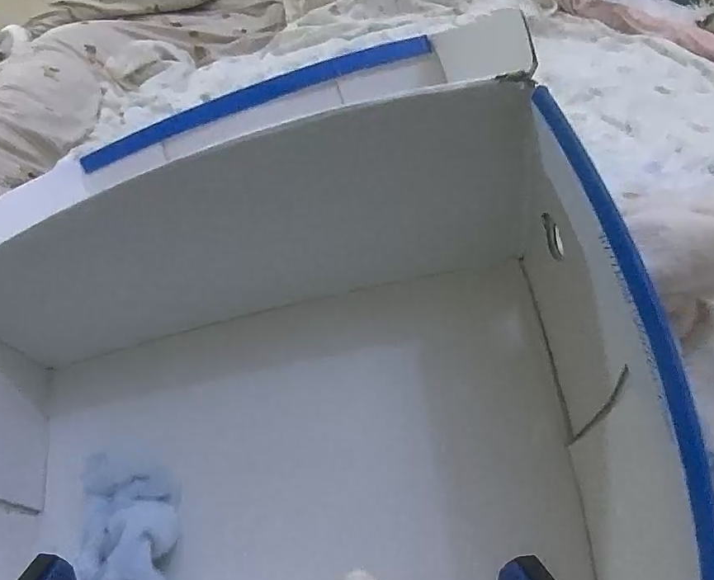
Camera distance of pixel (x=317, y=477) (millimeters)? 241 millimeters or so.
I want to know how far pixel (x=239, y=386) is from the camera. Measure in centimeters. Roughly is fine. 28 centimeters.
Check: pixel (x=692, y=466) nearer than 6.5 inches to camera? Yes.
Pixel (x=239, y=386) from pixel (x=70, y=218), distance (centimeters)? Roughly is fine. It comes to 13 centimeters.
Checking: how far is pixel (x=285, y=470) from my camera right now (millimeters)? The depth is 246 millimeters.
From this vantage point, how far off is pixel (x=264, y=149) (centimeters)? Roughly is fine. Depth: 21 centimeters.
